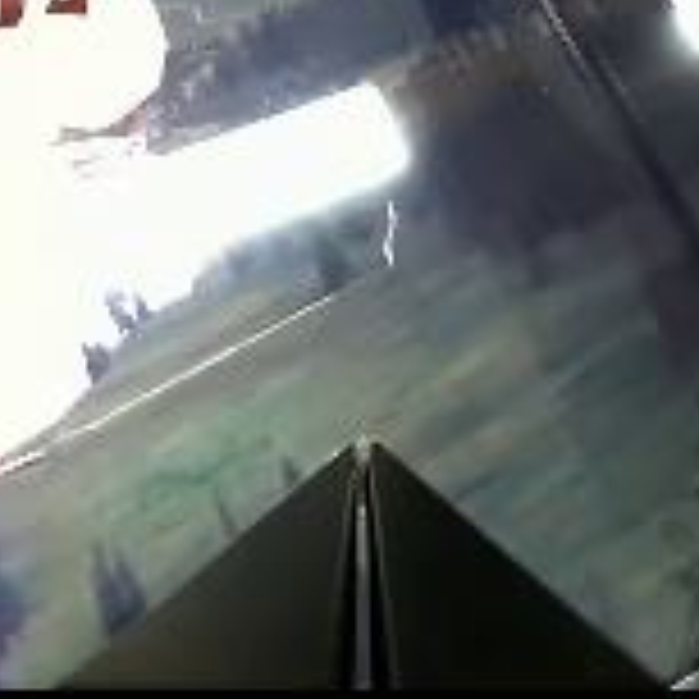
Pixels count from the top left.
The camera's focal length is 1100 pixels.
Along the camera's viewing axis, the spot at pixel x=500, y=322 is 55.5 centimeters out.
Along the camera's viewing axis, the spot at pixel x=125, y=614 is 47.7 centimeters out.
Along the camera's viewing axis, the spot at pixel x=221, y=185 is 53.8 centimeters out.
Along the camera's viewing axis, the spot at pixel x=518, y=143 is 58.5 centimeters out.
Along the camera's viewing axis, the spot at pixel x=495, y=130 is 58.3 centimeters out.
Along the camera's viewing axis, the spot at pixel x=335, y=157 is 55.7 centimeters out.
